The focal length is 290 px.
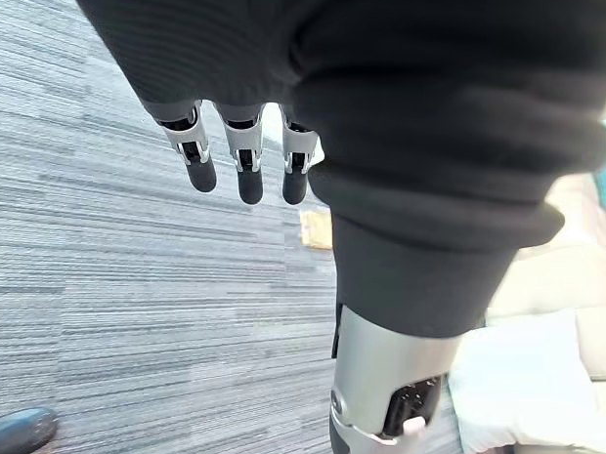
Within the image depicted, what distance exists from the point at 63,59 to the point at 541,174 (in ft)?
2.74

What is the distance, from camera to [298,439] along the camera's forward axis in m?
0.65

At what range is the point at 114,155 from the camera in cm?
61.1

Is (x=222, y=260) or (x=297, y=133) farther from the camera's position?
(x=222, y=260)

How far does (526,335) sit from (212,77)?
1.21m

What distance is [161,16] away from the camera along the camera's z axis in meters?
0.06

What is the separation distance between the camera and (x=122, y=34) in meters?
0.07

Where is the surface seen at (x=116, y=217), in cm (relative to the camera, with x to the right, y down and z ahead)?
(-36.2, -1.8, 58.4)

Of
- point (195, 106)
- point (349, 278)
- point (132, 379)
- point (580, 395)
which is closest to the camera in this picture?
point (349, 278)

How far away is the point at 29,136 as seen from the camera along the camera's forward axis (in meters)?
0.55

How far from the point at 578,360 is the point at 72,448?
4.175 feet

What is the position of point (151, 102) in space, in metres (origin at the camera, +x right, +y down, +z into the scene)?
(-0.050, -0.041, 0.101)

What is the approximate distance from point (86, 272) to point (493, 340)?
116.9 centimetres

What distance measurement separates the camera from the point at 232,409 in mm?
595

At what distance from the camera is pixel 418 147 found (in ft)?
0.16

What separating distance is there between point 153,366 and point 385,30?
646mm

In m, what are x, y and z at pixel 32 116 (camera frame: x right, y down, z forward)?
(-0.498, -0.203, 0.560)

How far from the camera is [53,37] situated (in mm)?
615

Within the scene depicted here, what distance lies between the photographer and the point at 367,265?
60 mm

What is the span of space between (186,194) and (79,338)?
0.33 meters

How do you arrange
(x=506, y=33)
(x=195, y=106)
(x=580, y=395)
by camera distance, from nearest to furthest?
(x=506, y=33) → (x=195, y=106) → (x=580, y=395)

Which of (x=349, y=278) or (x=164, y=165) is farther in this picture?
(x=164, y=165)
